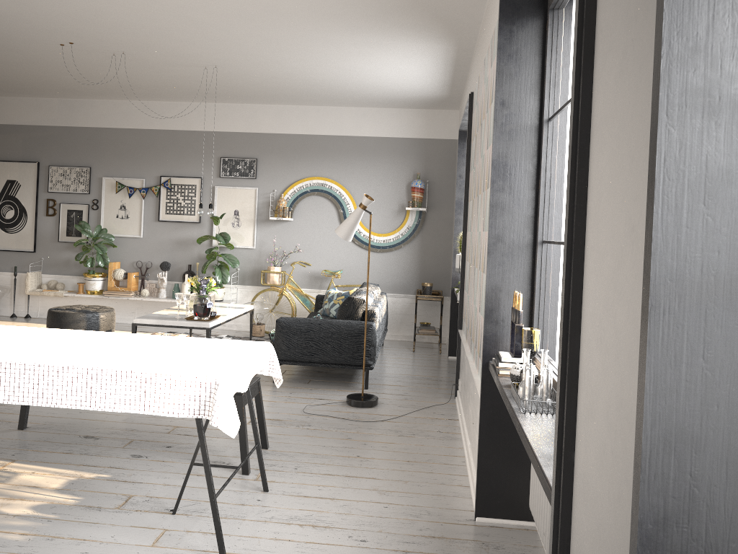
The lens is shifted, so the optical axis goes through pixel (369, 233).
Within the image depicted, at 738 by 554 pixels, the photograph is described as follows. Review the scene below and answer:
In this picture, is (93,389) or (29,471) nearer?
(93,389)

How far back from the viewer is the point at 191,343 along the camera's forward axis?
3.31m

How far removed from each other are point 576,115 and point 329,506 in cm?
257

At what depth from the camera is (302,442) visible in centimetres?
418

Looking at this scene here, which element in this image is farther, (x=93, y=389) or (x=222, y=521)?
(x=222, y=521)

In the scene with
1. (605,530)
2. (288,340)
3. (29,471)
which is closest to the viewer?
(605,530)

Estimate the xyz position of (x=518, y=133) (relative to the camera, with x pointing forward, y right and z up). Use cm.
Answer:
(313, 74, 49)

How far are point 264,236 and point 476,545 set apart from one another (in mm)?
5998

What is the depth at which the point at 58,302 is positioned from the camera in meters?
8.69

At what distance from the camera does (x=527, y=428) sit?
207cm

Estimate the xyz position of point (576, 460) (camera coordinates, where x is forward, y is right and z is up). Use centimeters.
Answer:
(134, 44, -48)

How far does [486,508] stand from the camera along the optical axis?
3.15 metres

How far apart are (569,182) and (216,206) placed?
24.6 feet

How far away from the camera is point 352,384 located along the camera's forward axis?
229 inches

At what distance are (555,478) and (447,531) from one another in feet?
6.13

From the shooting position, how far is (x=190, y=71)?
678 centimetres

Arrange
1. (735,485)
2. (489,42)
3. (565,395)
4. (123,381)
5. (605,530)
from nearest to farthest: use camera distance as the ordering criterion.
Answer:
(735,485)
(605,530)
(565,395)
(123,381)
(489,42)

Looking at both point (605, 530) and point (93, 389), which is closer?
point (605, 530)

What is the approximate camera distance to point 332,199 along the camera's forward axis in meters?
8.31

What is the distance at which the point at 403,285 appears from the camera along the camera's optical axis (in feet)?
27.1

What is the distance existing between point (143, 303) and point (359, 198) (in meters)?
3.24

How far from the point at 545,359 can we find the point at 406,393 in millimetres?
3286

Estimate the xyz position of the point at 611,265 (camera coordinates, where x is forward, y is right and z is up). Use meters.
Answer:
(1.16, 0.44, -0.06)
